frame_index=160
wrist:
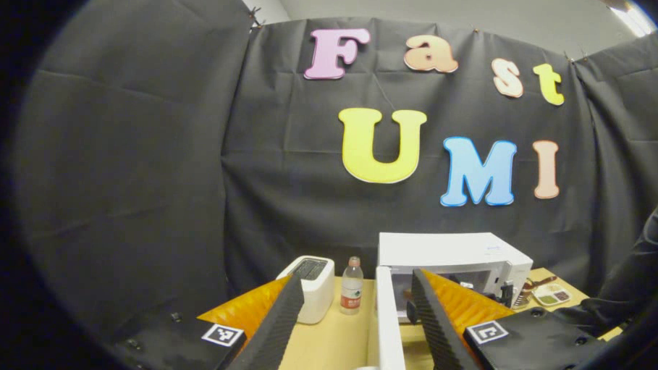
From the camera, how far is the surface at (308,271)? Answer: ~24.9 in
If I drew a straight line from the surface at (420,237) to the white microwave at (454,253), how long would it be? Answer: ~6.1 in
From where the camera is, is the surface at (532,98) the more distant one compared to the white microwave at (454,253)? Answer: Yes
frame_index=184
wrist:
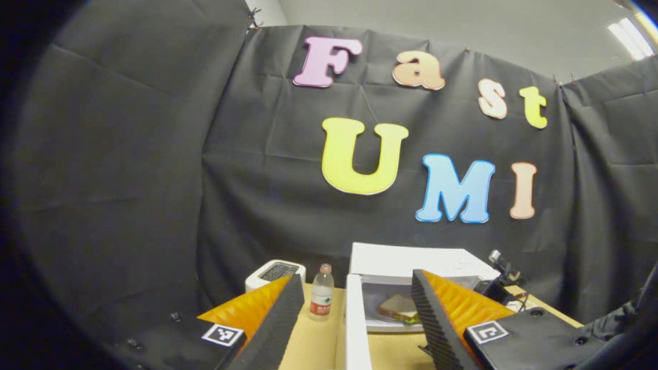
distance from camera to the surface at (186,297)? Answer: ~28.7 in
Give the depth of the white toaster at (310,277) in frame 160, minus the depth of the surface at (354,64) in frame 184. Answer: -14.0 in
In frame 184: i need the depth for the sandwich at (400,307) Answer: ~23.9 in
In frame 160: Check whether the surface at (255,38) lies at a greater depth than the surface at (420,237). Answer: Yes
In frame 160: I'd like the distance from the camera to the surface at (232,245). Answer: ~37.4 in
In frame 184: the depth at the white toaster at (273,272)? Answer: ~25.0 in
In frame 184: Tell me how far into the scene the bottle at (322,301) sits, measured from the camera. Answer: ~23.8 in
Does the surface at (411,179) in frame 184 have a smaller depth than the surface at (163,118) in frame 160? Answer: No
